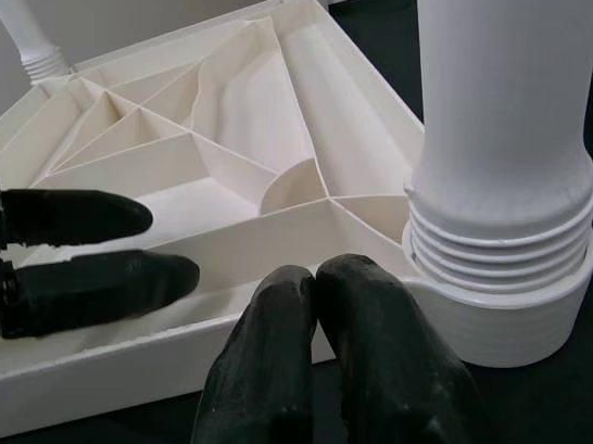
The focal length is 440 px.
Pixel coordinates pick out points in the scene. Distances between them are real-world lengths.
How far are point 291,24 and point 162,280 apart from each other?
1.288ft

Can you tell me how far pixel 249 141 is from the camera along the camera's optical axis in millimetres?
293

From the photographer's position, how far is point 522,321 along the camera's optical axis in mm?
122

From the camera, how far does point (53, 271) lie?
0.481 ft

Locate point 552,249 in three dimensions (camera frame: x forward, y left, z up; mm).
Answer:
(112, -64, -7)

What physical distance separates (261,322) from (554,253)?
8.4 centimetres

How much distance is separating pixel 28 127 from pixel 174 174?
19.1 cm

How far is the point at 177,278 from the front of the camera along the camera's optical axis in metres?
0.162

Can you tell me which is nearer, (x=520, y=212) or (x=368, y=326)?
(x=368, y=326)

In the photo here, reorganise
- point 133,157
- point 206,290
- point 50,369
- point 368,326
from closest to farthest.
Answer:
point 368,326 < point 50,369 < point 206,290 < point 133,157

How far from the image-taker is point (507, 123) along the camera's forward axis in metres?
0.099

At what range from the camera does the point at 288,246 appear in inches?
7.05

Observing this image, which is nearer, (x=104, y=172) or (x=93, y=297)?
(x=93, y=297)

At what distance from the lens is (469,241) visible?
0.376 ft

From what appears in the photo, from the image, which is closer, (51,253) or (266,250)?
(266,250)

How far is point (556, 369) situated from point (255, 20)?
42.2 centimetres

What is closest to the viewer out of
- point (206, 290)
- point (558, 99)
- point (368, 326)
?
point (368, 326)

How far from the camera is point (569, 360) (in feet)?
0.434

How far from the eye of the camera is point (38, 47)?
0.477m

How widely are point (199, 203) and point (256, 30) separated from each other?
0.842ft

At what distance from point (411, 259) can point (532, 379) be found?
49 mm

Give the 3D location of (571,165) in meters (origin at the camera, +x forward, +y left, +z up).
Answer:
(0.106, -0.065, 0.013)

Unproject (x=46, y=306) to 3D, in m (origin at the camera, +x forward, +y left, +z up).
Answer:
(0.140, 0.082, -0.028)
